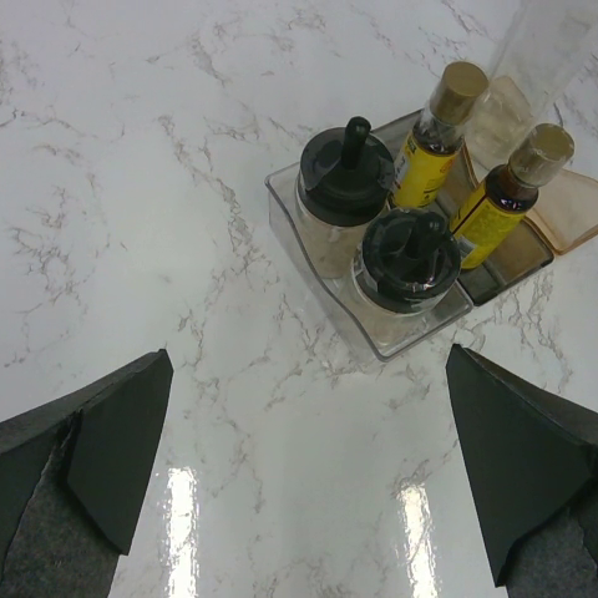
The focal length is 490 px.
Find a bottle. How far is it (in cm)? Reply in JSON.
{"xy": [506, 196], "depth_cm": 31.7}
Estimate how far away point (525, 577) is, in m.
0.094
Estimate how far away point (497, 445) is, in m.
0.108
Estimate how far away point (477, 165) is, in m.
0.466
